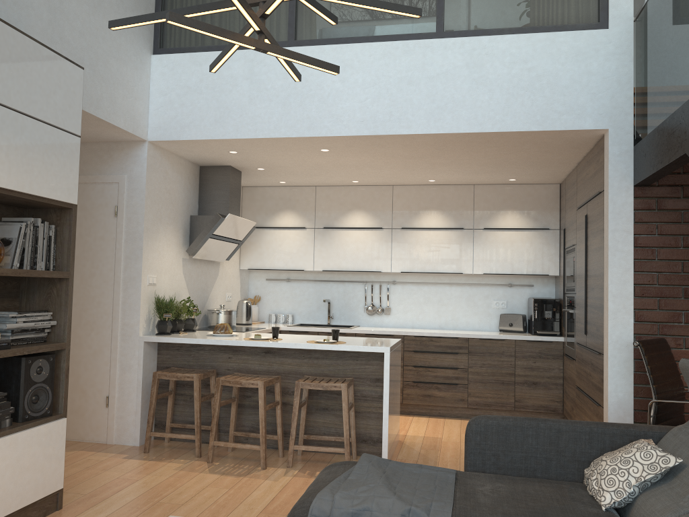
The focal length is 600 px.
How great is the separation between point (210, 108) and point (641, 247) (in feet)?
10.9

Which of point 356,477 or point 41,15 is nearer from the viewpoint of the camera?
point 356,477

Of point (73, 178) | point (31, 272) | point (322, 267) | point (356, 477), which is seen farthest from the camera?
point (322, 267)

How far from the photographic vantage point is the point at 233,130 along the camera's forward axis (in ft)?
15.2

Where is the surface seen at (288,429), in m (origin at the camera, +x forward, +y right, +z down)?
(4.63, -0.44, 1.32)

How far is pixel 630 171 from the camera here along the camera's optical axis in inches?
159

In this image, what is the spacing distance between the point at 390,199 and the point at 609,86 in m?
2.76

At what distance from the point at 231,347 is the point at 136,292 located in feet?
2.83

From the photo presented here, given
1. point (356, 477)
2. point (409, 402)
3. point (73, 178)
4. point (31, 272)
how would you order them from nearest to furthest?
point (356, 477) < point (31, 272) < point (73, 178) < point (409, 402)

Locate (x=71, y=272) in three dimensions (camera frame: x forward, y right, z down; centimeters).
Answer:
(336, -154, 8)

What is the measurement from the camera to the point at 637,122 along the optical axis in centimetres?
412

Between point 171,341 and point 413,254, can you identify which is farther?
point 413,254

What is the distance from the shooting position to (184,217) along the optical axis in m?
5.40

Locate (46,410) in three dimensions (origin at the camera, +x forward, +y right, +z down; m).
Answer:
(3.21, -1.61, 0.82)

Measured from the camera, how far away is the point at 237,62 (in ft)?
15.3

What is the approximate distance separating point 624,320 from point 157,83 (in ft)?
12.8

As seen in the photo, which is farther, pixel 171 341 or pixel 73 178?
pixel 171 341

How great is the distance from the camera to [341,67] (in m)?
4.48

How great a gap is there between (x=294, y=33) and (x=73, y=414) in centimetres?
347

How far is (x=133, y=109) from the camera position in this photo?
4556 millimetres

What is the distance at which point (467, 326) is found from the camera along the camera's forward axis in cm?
654

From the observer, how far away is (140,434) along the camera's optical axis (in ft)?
15.2

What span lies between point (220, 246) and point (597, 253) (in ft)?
11.0
